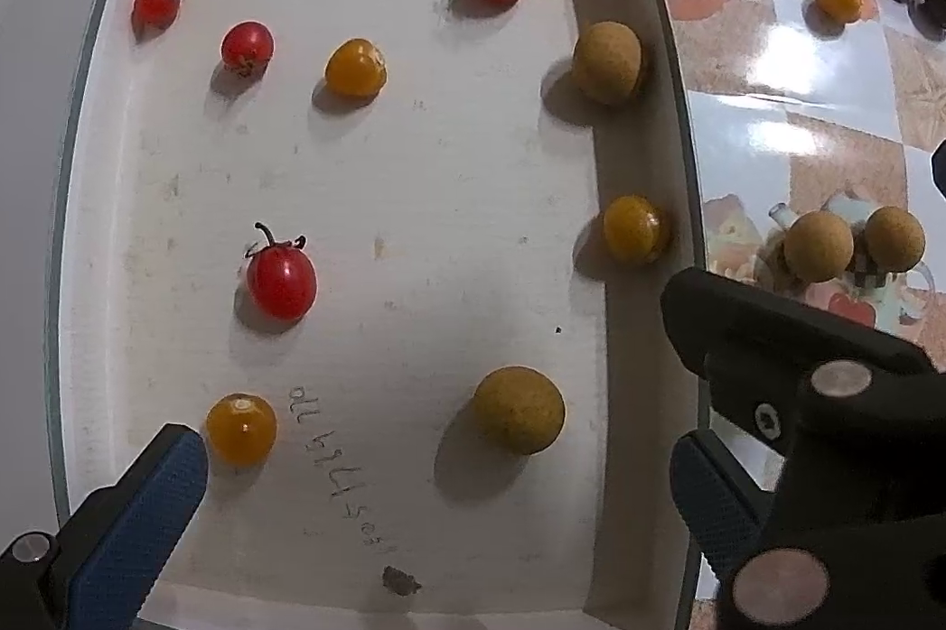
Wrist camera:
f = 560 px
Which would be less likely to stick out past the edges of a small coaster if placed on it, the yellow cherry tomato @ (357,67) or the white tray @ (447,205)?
the yellow cherry tomato
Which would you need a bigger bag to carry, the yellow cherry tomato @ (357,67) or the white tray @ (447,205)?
the white tray
